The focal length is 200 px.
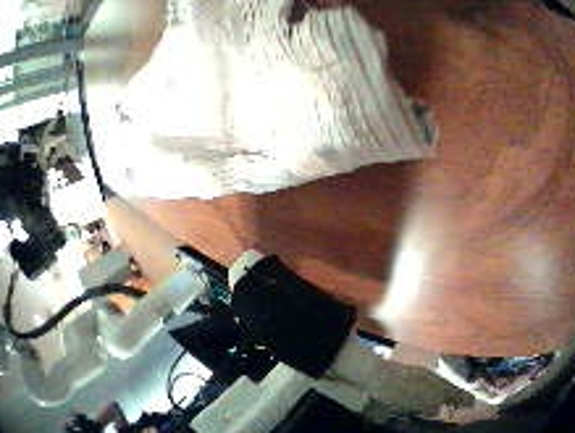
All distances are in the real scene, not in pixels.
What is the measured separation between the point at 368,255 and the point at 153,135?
1.053 feet

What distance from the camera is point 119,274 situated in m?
4.583

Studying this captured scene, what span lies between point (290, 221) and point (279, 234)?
2.6 centimetres

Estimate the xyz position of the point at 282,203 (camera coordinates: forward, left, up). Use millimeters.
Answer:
(207, 5, 13)

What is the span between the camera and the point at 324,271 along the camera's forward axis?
22.4 cm

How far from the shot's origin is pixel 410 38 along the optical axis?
0.282ft

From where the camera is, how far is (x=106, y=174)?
21.51 inches

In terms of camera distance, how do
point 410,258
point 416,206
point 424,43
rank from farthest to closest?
point 410,258
point 416,206
point 424,43

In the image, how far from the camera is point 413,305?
0.618 feet

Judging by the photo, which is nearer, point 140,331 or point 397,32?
point 397,32

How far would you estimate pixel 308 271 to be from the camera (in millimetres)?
237

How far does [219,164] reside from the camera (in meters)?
0.192

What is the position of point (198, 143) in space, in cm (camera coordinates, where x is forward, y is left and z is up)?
(20.2, 10.2, 8.2)

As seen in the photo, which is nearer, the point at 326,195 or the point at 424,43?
the point at 424,43

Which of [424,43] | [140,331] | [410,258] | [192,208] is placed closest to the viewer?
[424,43]

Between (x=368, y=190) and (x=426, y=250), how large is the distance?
0.076m

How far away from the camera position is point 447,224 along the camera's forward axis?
13.7 cm

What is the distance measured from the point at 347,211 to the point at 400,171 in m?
0.057

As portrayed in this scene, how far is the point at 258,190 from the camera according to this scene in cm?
20.0

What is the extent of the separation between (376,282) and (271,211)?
13.5cm

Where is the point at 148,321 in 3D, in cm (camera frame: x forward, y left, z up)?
(39.3, 32.9, -27.3)

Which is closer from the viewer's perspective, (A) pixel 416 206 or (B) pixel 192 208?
(A) pixel 416 206

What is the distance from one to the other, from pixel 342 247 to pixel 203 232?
0.750ft
